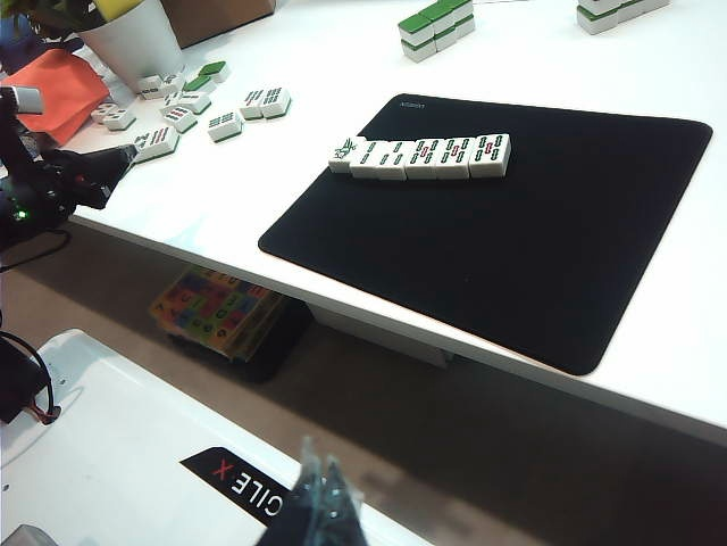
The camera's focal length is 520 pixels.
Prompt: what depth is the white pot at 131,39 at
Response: 35.2 in.

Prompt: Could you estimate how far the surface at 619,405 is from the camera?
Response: 13.8 in.

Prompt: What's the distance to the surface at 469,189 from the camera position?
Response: 20.2 in.

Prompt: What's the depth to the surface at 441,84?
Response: 26.2 in.

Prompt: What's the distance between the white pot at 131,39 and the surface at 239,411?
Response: 35.6 in.

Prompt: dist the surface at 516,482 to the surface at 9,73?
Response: 53.1 in.

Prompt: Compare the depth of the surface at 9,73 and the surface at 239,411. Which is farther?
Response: The surface at 239,411.

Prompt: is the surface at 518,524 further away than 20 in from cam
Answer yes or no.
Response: Yes.

